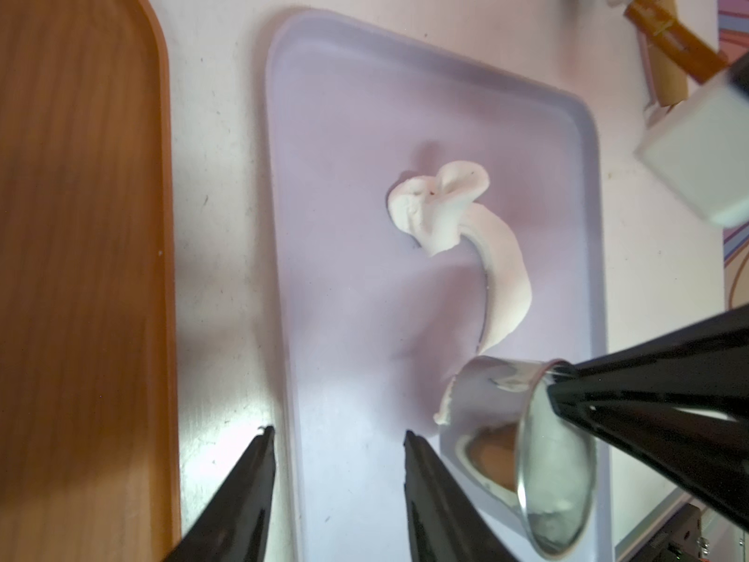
How far is the purple tray located at x=323, y=195 in front of your fingers, counting only the gripper's forward direction?
=> around 3.5 in
